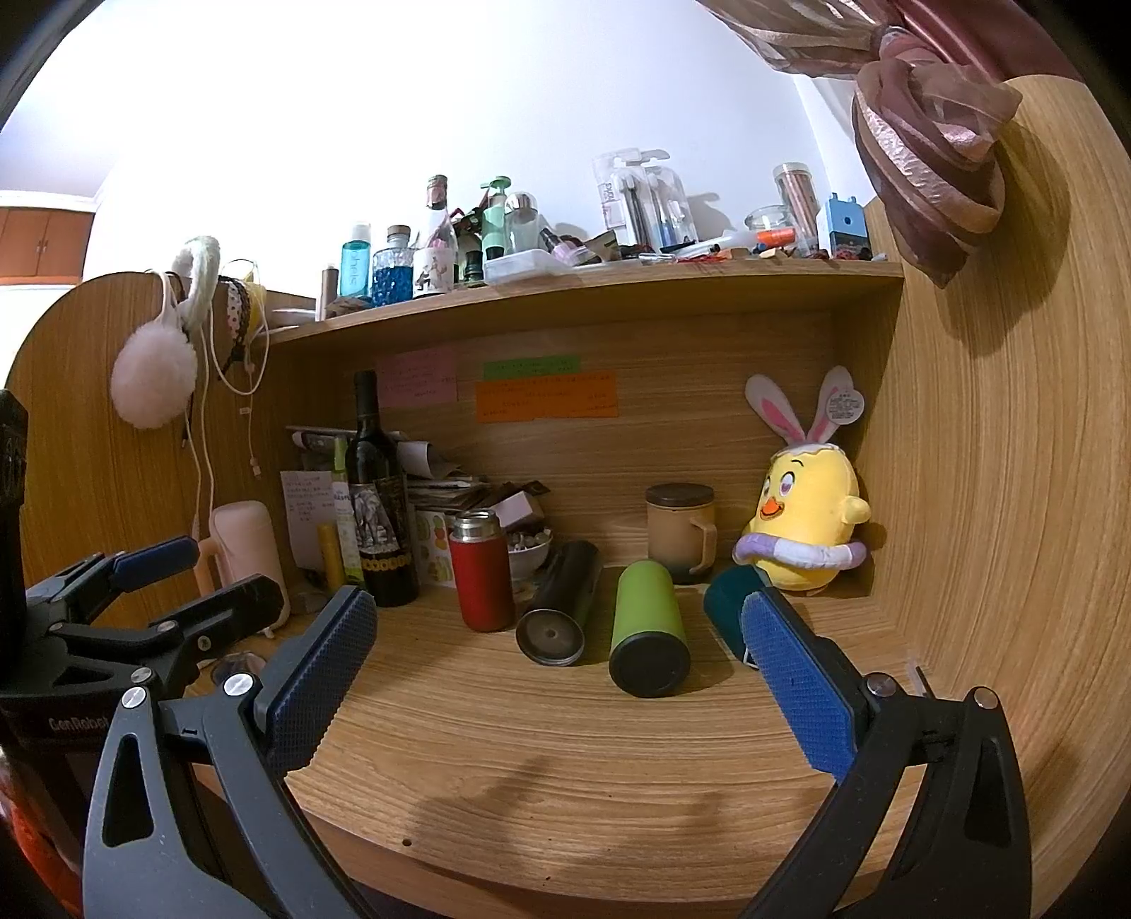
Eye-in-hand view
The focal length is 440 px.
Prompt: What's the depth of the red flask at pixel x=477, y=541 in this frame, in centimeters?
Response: 43.4 cm

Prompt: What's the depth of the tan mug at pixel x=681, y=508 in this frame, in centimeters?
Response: 51.0 cm

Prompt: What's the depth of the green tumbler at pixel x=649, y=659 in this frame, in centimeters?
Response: 31.5 cm

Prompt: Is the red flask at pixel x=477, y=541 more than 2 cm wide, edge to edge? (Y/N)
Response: Y

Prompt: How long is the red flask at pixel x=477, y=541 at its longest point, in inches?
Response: 5.2 in

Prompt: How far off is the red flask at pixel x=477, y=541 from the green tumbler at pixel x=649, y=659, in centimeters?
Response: 20.9 cm

